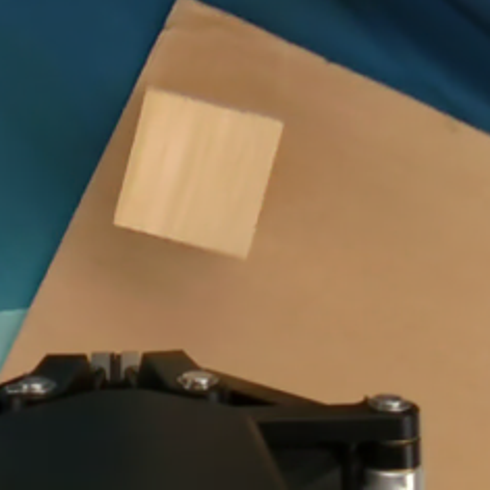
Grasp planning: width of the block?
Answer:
2.3 inches
